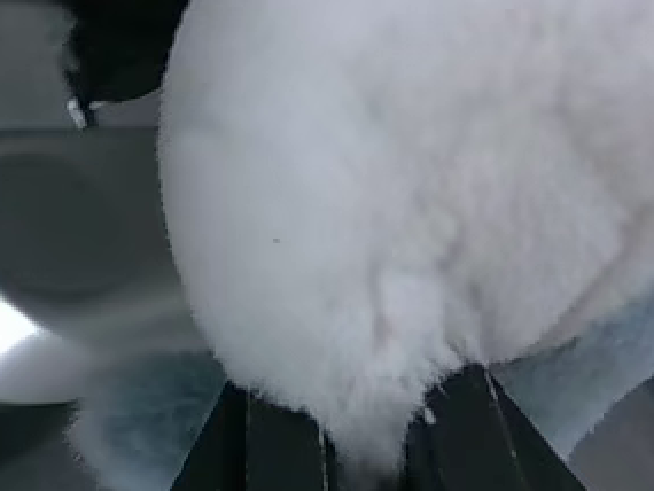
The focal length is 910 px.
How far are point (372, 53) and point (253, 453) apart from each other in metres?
0.034

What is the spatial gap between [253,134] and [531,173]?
2.4cm

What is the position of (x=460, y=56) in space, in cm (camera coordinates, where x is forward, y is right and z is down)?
(7.6, 1.1, -1.6)

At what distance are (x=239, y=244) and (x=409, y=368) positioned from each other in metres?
0.018

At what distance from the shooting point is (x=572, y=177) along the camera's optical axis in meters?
0.082

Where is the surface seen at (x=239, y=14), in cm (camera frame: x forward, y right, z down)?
(8.0, -0.8, -2.0)

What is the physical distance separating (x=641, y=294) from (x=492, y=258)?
0.018m

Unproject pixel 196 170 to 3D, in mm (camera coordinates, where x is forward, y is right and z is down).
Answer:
(81, -12, -7)

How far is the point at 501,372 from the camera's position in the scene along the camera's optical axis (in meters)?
0.086

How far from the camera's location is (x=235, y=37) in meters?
0.080

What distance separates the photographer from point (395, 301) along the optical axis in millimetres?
76

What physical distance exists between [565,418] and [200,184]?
4.3cm

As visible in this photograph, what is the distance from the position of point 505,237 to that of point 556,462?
0.019 m

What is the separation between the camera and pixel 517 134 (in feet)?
0.259

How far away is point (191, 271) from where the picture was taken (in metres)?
0.084

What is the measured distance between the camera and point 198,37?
0.275 feet

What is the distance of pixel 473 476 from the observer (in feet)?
0.233

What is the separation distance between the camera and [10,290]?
0.234m
